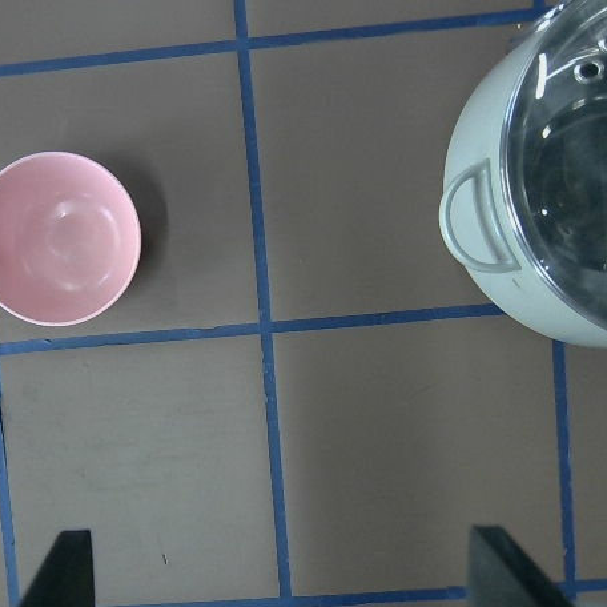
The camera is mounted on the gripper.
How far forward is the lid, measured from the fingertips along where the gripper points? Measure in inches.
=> 12.6 inches
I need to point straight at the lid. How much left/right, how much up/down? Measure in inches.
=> Right by 9.9 inches, then up by 6.8 inches
